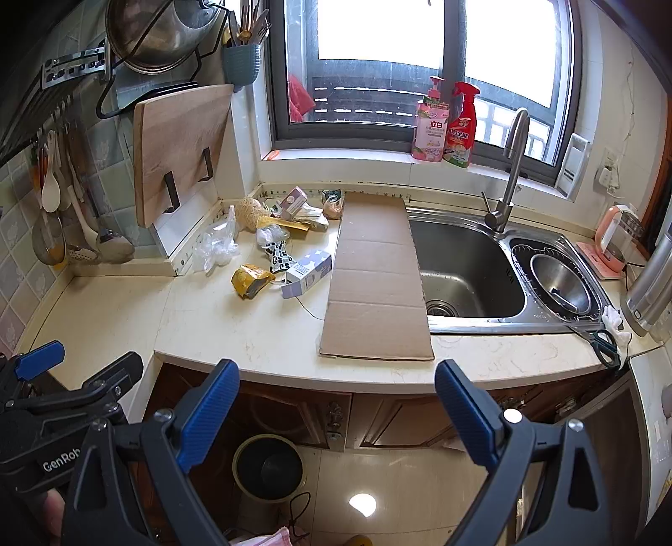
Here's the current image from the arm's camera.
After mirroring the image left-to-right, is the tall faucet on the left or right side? Left
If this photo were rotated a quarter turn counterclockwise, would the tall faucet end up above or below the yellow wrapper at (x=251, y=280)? Above
